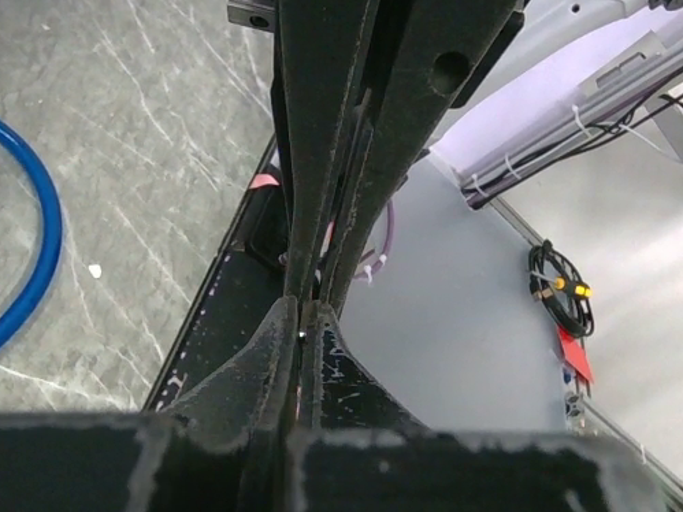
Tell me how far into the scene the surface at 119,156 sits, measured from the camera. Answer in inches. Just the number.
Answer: 18.2
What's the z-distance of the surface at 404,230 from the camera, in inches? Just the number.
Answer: 27.6
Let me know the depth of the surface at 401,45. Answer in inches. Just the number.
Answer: 4.7
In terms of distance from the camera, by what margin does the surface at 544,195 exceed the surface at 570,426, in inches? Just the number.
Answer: 11.1
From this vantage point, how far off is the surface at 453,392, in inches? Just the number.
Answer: 24.7
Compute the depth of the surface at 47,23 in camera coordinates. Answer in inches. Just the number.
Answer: 18.5
